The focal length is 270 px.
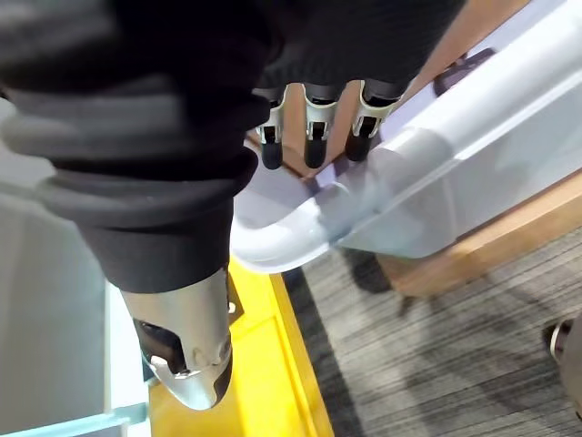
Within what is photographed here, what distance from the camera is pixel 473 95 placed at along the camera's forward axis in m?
0.125

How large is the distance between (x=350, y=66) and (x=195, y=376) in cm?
9.8

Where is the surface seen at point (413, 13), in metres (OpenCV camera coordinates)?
(0.030, -0.050, 0.063)

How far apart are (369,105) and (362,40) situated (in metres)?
0.064

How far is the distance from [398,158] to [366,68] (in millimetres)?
75

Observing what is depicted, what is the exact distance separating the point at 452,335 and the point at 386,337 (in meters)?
0.130

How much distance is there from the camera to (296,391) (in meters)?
0.484

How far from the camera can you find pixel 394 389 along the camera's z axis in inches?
22.39

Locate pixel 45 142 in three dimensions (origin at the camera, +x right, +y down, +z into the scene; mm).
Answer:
(-40, -15, 46)

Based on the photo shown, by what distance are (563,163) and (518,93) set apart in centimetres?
15.5

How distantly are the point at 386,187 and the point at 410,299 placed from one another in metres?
0.527

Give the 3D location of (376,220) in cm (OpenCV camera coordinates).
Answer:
(6.4, -0.6, 18.7)

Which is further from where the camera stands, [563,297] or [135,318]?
[563,297]

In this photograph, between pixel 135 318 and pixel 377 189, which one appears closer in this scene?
pixel 135 318

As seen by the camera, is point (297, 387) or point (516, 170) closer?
point (516, 170)

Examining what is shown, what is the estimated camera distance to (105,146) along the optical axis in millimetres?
45

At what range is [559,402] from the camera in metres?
0.420

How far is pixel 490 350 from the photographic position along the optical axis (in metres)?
0.493

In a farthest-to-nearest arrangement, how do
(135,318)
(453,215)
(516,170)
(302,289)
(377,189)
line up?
1. (302,289)
2. (453,215)
3. (516,170)
4. (377,189)
5. (135,318)

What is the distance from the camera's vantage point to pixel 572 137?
17.5 cm

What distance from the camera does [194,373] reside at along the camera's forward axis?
0.079m

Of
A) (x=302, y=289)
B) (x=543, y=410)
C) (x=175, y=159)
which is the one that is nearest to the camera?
(x=175, y=159)

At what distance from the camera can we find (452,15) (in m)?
0.068
